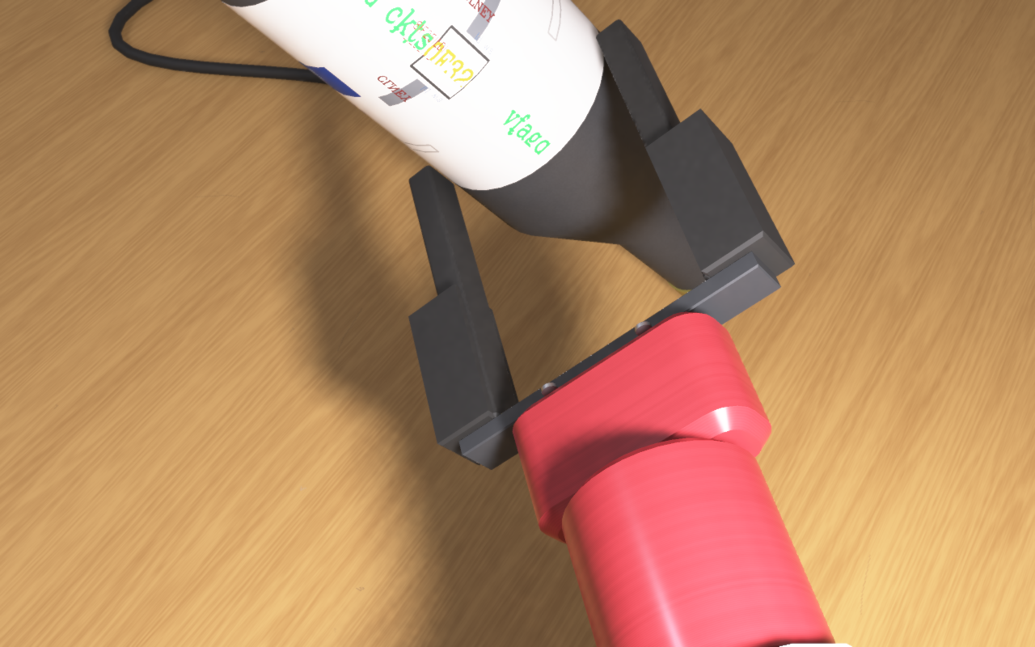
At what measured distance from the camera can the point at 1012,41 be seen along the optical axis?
2.263ft

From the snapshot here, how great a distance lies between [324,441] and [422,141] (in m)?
0.154

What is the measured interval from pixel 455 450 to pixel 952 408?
251mm

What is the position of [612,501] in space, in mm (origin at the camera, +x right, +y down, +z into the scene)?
(24, 45, 296)

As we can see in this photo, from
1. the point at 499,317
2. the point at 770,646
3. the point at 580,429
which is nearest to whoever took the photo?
the point at 770,646

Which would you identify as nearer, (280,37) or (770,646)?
(770,646)

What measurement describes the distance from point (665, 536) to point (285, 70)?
1.438 feet

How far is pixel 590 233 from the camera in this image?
448 mm

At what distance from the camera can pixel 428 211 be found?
16.58 inches

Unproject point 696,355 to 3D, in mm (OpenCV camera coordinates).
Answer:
(48, 9, 318)

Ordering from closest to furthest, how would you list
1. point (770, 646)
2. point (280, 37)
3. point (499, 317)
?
point (770, 646) → point (280, 37) → point (499, 317)

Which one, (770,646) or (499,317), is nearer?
(770,646)

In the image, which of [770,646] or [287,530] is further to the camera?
[287,530]

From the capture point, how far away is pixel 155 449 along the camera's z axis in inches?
19.22

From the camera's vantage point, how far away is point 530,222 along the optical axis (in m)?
0.435

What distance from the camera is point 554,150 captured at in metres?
0.403

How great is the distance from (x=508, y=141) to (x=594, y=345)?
158 millimetres

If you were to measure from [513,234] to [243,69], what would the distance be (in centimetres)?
18.9

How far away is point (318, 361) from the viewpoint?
1.709ft

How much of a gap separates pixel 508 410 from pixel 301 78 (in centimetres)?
34.8

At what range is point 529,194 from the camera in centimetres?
41.8

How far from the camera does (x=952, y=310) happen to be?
1.803ft

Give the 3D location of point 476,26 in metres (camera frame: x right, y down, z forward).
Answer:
(-0.013, -0.091, 0.363)
